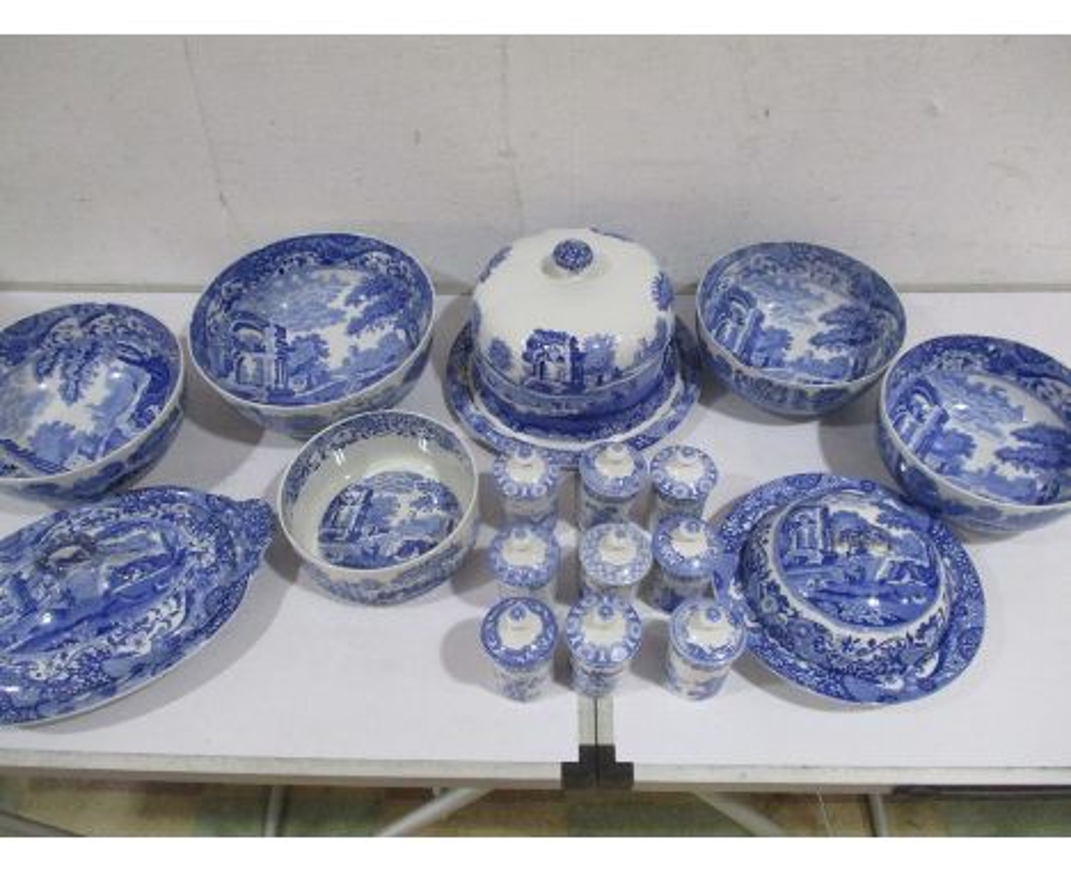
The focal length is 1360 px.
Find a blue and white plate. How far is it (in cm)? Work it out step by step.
Position in the image: (843, 680)
Edges: (724, 520), (964, 669)
Size in pixels = √((964 - 724)² + (669 - 520)²) = 282 px
Real size ≈ 23.1 cm
Distance = focal length · real size / size in pixels = 1360 · 23.1 / 282 = 111.4 cm
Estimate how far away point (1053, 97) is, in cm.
123.3
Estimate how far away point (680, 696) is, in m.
1.107
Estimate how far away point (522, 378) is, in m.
1.190
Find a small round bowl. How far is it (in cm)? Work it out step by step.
Position in the image: (314, 330)
Edges: (193, 358), (431, 303)
Size in pixels = √((431 - 193)² + (358 - 303)²) = 244 px
Real size ≈ 23.9 cm
Distance = focal length · real size / size in pixels = 1360 · 23.9 / 244 = 133.2 cm
